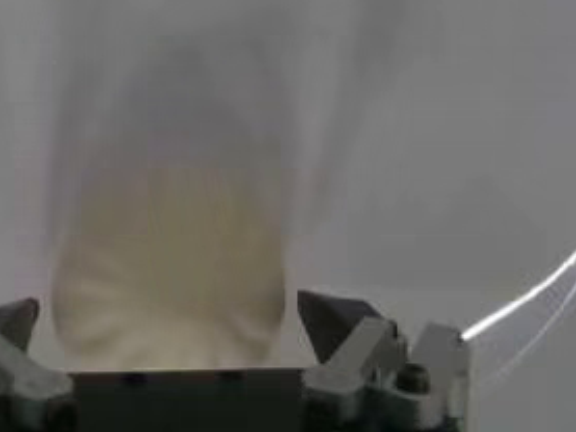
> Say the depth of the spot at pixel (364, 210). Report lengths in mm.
264 mm
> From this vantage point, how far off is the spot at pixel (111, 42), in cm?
22.5 cm
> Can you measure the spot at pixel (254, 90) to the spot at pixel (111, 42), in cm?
5.3 cm
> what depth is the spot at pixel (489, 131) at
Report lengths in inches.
10.6 in
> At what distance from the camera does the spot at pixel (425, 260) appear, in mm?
273 mm
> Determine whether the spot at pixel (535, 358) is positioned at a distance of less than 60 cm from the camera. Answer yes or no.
yes
